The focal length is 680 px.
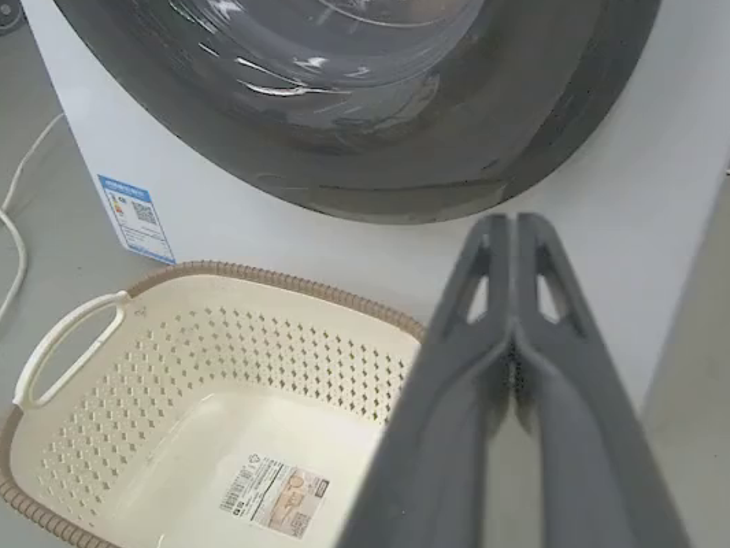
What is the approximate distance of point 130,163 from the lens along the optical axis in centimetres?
71.3

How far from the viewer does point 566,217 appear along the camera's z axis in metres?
0.479

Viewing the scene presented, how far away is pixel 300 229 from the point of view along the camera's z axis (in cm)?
64.8

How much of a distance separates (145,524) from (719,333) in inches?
23.59

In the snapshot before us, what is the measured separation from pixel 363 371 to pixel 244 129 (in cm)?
24.5

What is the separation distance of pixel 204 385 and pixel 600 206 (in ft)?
1.427

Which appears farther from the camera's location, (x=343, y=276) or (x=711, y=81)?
(x=343, y=276)

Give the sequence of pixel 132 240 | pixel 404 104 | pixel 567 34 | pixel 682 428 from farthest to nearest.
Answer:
pixel 132 240
pixel 682 428
pixel 404 104
pixel 567 34

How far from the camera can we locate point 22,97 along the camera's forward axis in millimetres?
1181

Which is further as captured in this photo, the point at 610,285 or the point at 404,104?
the point at 610,285

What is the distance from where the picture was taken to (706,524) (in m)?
0.573

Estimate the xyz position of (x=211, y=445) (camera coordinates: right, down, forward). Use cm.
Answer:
(-13.9, 15.8, 68.1)

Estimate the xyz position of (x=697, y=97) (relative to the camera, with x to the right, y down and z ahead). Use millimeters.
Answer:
(197, -104, 365)

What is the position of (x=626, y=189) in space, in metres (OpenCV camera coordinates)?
(0.178, -0.057, 0.436)

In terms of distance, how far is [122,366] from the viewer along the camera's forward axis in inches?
24.95

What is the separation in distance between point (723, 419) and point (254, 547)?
45.3 centimetres

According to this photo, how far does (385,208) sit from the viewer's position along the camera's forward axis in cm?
49.9

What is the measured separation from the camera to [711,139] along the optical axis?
37.7 cm

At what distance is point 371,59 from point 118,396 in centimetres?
36.8

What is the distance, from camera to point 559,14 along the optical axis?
33.0 cm

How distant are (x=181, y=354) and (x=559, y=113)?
0.453 meters

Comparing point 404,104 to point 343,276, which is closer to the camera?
point 404,104

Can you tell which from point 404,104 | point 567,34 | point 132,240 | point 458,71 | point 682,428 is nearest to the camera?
point 567,34
